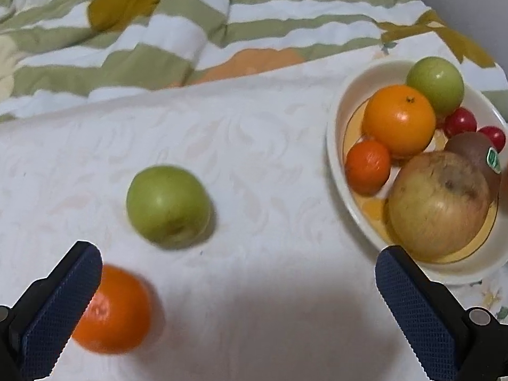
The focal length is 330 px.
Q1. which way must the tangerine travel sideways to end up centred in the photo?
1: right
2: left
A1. 1

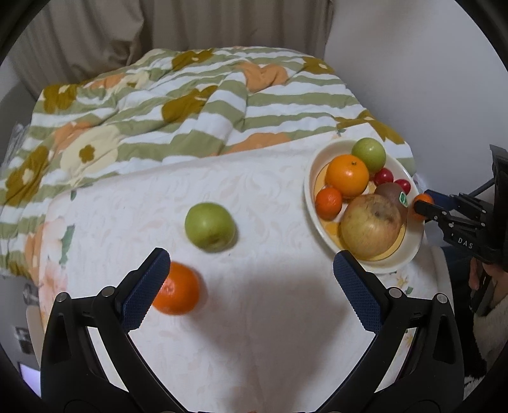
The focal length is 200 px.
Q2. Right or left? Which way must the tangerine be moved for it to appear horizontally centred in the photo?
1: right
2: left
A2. 1

